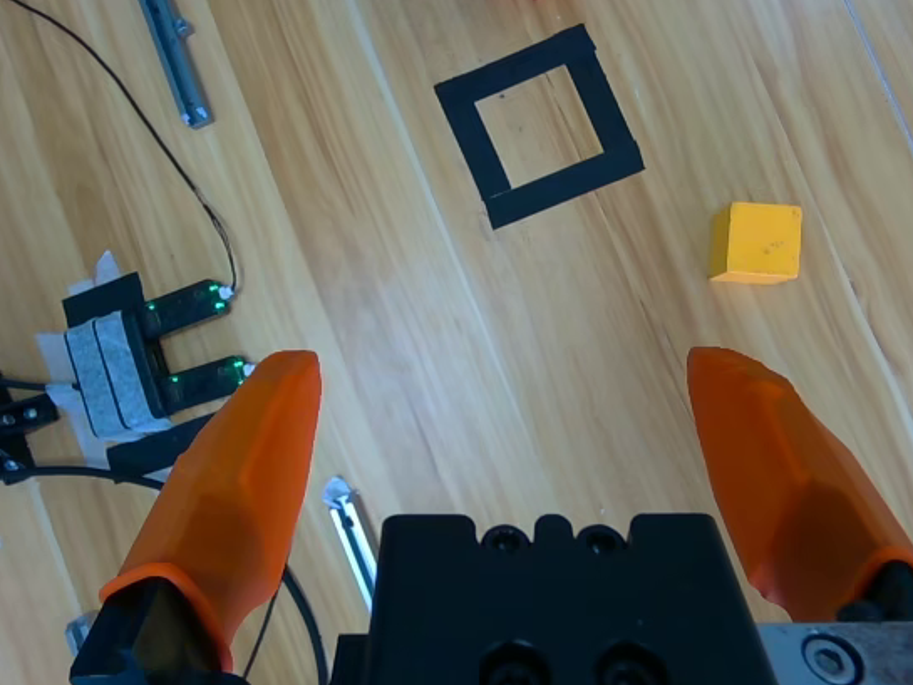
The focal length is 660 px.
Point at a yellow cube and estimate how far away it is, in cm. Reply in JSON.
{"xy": [756, 243], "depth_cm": 36.5}
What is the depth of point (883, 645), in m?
0.075
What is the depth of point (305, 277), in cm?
42.3
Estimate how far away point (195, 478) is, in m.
0.100
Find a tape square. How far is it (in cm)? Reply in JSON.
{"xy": [565, 196], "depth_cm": 41.2}
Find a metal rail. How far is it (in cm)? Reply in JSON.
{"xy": [161, 20], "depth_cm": 42.1}
